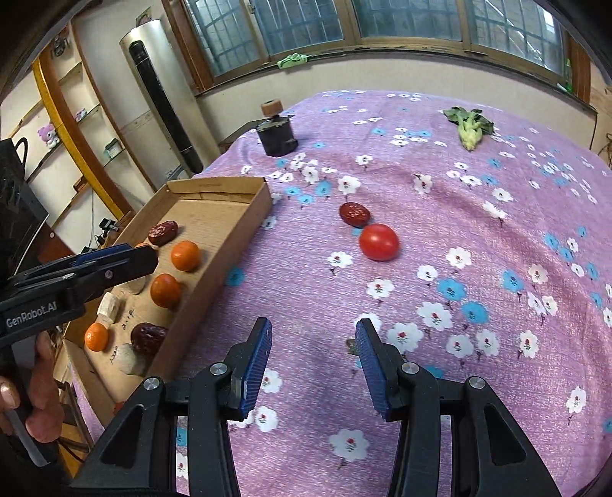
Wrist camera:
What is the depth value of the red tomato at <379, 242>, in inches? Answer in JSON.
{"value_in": 6.9}
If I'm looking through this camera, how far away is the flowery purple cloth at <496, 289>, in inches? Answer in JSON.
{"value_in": 5.6}
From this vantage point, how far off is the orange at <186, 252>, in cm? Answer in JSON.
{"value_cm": 21.7}
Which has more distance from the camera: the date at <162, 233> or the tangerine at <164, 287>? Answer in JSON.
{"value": "date"}
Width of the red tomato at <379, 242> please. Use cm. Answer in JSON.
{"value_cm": 3.2}
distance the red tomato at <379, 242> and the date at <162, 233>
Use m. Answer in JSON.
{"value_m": 0.256}
